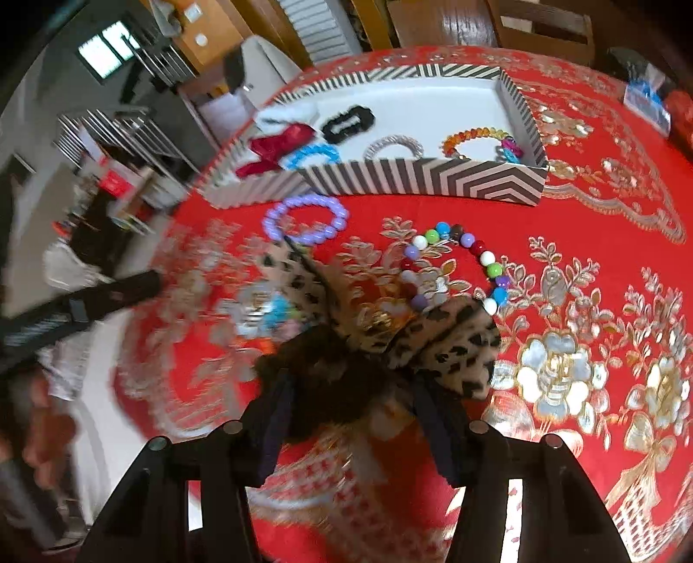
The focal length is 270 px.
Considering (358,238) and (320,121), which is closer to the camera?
(358,238)

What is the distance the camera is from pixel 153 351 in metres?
0.228

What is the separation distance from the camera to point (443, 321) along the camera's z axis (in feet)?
0.348

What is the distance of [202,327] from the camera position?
21.0 cm

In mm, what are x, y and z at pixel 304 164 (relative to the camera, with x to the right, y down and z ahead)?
(-47, -149, 248)

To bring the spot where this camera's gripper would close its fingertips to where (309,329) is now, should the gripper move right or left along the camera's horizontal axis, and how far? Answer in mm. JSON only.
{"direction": "left", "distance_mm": 23}

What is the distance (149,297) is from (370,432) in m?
0.153

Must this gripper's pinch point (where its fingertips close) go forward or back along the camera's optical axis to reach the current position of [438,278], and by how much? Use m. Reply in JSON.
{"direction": "forward", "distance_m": 0.027}

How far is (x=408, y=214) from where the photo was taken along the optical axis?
18.3 cm

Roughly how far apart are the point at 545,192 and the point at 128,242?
11.900ft

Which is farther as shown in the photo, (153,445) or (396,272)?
(396,272)

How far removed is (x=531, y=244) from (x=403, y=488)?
0.546ft

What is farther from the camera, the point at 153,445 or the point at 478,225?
the point at 478,225

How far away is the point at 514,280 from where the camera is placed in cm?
13.9

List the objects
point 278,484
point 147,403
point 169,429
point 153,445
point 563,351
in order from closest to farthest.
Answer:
point 153,445 → point 563,351 → point 278,484 → point 169,429 → point 147,403

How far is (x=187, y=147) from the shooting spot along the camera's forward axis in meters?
1.735

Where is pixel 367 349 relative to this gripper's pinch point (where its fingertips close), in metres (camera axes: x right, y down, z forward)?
(0.008, -0.016, 0.004)

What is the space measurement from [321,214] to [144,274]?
0.469ft

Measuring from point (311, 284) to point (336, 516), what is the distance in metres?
0.135

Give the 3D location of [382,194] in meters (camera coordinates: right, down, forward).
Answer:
(0.026, -0.089, 0.197)

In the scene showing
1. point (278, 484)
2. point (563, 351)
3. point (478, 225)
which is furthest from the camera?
point (478, 225)

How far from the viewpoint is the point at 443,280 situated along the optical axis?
6.08 inches

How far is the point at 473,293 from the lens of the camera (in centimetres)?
14.5

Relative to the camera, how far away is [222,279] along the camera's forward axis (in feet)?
0.734

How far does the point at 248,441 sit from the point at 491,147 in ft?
0.861

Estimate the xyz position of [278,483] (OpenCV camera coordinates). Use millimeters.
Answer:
(-44, 111, 138)

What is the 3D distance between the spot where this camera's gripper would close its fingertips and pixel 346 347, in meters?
0.018
